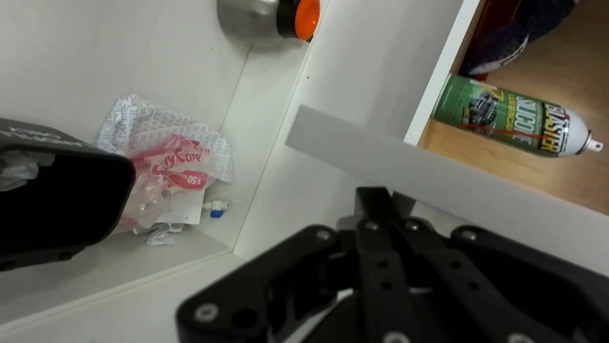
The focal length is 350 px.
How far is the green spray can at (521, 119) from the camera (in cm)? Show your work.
Actual span ≈ 6.5 cm
Edges: (512, 146), (529, 96)
Span in the image = √((529 − 512)² + (146 − 96)²) = 53 px
Depth = focal length × actual span / span in the image = 350 × 6.5 / 53 = 42.9 cm
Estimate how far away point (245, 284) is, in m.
0.095
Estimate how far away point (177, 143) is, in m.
0.637
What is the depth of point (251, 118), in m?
0.880
